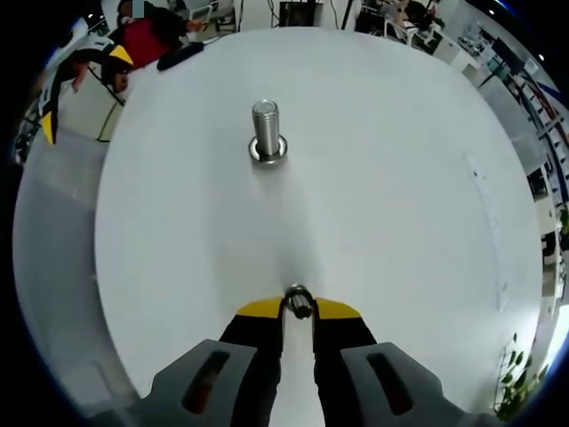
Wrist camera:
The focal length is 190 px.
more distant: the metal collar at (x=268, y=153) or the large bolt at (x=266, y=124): metal collar
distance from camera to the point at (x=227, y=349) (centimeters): 5.4
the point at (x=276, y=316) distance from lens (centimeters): 7.9
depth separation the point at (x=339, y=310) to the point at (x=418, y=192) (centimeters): 8.9
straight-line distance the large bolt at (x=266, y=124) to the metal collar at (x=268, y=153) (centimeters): 3.6
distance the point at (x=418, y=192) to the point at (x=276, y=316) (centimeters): 19.5
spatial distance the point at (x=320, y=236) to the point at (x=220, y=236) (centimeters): 8.7
